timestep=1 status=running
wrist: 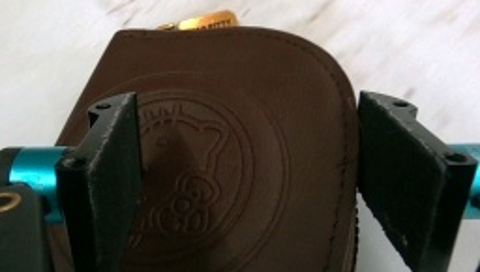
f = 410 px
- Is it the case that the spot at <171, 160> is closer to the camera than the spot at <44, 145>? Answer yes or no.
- Yes.
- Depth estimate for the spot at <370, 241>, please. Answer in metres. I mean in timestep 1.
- 0.112 m.
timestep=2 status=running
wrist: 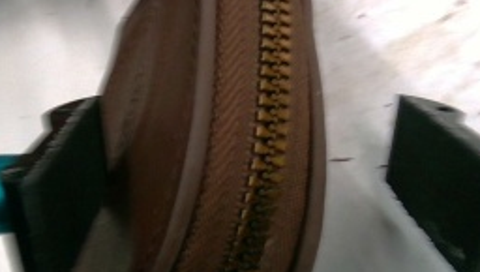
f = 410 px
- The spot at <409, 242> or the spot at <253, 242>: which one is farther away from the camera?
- The spot at <409, 242>.
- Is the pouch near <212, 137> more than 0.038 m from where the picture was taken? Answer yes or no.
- Yes.
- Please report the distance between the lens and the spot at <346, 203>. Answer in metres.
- 0.114 m.
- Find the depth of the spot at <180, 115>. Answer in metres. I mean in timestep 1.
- 0.107 m.
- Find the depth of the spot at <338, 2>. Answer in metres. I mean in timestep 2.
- 0.153 m.
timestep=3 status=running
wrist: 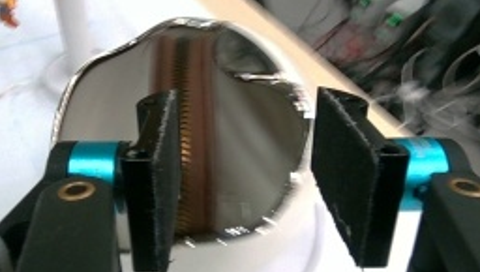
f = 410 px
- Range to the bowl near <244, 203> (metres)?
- 0.158 m.
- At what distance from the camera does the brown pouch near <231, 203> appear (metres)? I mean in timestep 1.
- 0.093 m.
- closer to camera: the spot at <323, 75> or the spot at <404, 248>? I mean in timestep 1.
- The spot at <404, 248>.
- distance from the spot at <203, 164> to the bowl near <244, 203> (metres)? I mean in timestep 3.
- 0.022 m.
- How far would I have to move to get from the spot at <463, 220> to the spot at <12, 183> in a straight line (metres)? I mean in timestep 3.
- 0.260 m.
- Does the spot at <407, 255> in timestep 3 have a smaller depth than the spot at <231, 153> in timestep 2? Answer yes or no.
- No.
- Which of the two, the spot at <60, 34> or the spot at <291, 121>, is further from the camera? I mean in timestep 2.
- The spot at <60, 34>.
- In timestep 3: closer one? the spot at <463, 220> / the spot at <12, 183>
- The spot at <463, 220>.
